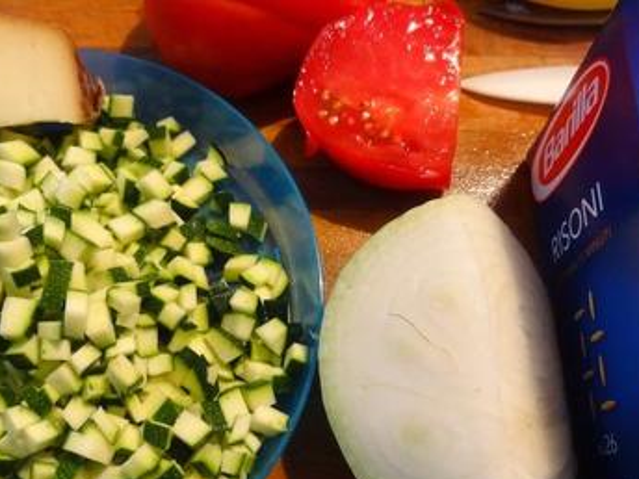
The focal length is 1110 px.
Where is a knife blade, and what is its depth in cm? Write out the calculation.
Position in the image: (522, 84)
Edges: (461, 88), (569, 82)
Apparent size = √((569 − 461)² + (88 − 82)²) = 108 px
Actual size ≈ 4.4 cm
Distance = focal length × actual size ÷ apparent size = 1110 × 4.4 ÷ 108 = 45.2 cm
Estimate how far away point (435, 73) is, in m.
0.425
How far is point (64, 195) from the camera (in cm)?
38.8
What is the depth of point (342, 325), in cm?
38.1
